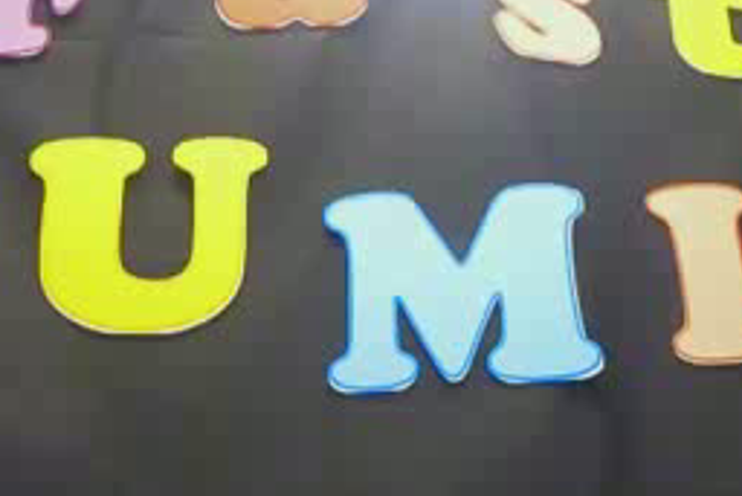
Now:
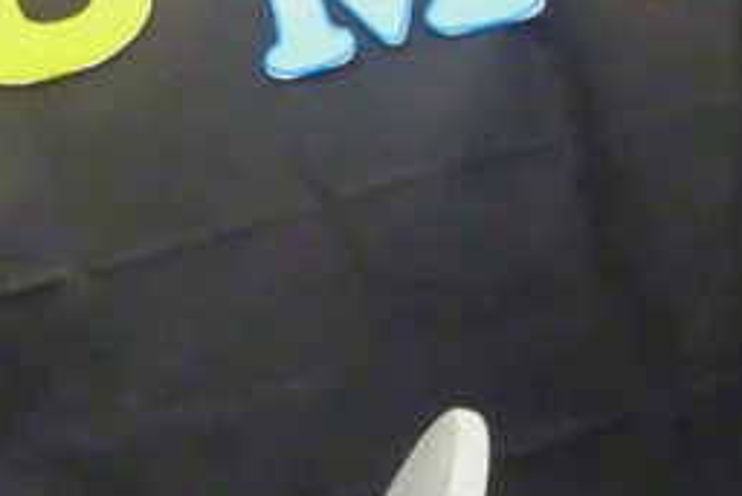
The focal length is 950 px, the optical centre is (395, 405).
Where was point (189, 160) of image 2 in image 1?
[237, 447]
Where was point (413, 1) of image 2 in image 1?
[480, 340]
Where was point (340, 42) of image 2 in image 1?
[403, 367]
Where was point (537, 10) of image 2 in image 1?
[596, 371]
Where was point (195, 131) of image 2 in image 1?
[249, 421]
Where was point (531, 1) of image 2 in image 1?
[592, 361]
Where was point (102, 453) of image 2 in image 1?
out of view
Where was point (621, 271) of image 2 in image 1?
out of view
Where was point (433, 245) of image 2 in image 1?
out of view
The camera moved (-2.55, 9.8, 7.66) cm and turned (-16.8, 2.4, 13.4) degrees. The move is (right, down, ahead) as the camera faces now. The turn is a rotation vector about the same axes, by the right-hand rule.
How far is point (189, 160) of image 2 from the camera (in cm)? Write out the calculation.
Same point in image 1: (237, 447)
Lens distortion: too large to triangulate
Depth ≈ 108.6 cm
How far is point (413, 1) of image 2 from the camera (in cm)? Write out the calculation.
Same point in image 1: (480, 340)
Lens distortion: too large to triangulate
Depth ≈ 112.1 cm
